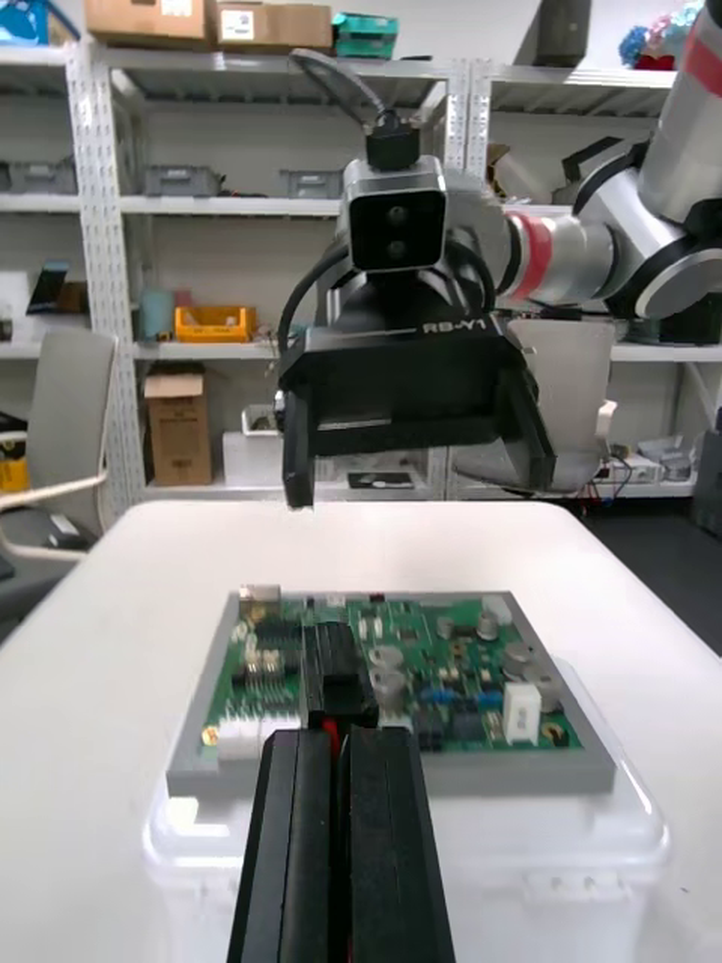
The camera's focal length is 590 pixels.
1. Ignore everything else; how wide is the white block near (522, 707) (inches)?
The true width of the white block near (522, 707) is 0.6 inches.
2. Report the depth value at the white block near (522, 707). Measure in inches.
The camera is separated from the white block near (522, 707) by 10.1 inches.
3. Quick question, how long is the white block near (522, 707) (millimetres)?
Along its longest axis, the white block near (522, 707) measures 24 millimetres.
